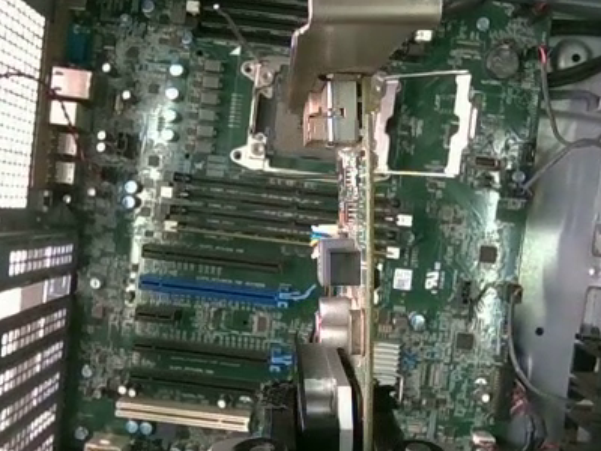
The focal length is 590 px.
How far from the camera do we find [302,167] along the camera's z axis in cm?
38.1

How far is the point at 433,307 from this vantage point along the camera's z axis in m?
0.385

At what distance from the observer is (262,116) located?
0.379 m

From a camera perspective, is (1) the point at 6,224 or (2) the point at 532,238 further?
(2) the point at 532,238

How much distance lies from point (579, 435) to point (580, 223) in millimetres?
142

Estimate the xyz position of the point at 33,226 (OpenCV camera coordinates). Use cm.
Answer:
(-15.4, 0.0, 33.9)

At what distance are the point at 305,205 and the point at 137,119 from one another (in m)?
0.122

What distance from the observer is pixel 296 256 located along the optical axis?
1.252 feet

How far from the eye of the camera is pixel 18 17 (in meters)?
0.311

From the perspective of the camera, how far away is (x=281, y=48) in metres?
0.380

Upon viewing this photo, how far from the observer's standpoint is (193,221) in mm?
379

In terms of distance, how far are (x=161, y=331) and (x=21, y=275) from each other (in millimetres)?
106

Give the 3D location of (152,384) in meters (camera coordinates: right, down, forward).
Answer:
(-0.096, 0.103, 0.383)

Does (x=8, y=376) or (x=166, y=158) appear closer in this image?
(x=8, y=376)

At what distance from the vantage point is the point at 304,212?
1.250ft

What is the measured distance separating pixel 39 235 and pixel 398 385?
23.7 cm

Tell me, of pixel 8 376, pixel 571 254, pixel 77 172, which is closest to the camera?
pixel 8 376

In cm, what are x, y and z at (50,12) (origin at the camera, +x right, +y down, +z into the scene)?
(-14.7, -12.5, 34.4)

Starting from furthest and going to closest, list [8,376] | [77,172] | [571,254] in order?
[571,254], [77,172], [8,376]

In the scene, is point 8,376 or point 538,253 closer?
point 8,376

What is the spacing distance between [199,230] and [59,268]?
0.088m

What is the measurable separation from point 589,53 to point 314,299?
249 mm

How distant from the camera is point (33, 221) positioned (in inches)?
13.45
